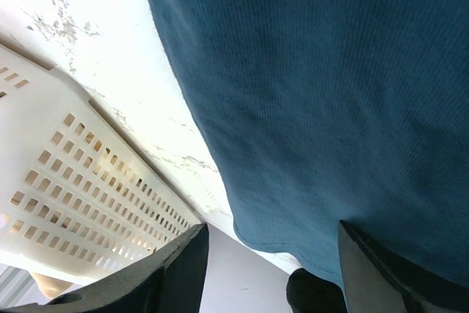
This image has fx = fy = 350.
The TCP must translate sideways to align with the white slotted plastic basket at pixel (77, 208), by 13.7 cm to the left.
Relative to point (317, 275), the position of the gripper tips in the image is higher.
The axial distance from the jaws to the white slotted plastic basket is 6.0 cm.
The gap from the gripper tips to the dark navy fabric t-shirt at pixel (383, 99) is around 9.0 cm.
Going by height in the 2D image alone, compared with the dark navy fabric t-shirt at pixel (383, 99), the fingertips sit lower.
